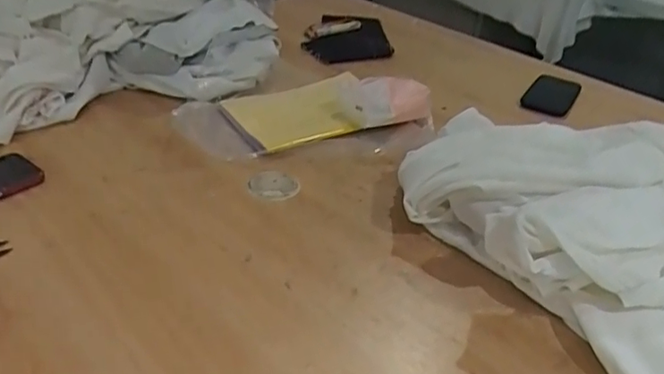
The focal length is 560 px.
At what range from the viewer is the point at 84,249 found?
598 millimetres

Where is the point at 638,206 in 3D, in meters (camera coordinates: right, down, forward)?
(0.318, 0.020, 0.582)

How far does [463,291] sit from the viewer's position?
0.583 metres

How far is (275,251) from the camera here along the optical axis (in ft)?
1.993

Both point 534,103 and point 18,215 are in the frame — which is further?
point 534,103

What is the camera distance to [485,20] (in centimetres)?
188.3

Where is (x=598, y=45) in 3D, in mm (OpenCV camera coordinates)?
(801, -427, 1689)

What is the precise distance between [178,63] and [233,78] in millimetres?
88

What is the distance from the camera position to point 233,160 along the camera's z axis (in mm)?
753

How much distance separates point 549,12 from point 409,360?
1.444 metres

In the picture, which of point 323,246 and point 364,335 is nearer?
point 364,335

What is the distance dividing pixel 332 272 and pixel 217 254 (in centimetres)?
13.2

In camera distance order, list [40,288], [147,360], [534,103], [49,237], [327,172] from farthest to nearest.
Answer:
[534,103] → [327,172] → [49,237] → [40,288] → [147,360]

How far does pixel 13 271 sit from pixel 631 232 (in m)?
0.611

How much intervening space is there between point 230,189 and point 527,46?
1.338 metres

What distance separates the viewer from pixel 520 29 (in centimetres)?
163.4

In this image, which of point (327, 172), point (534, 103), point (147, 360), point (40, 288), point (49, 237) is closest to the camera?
point (147, 360)

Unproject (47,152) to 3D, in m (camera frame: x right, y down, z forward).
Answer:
(-0.373, -0.045, 0.737)

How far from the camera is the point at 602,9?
162.3cm

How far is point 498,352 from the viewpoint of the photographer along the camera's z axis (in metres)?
0.511

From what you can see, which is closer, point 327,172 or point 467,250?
point 467,250

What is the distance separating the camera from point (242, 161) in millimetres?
756

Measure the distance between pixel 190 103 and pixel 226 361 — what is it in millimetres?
441
